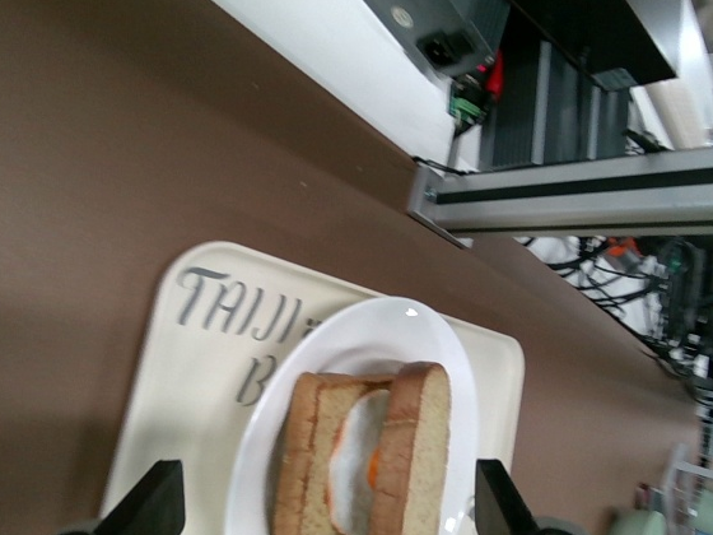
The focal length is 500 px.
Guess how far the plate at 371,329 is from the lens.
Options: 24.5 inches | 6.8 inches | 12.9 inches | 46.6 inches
12.9 inches
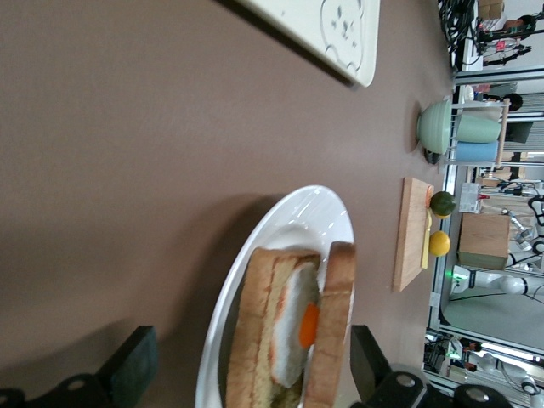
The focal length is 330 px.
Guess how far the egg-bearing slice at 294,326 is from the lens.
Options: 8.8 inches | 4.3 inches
8.8 inches
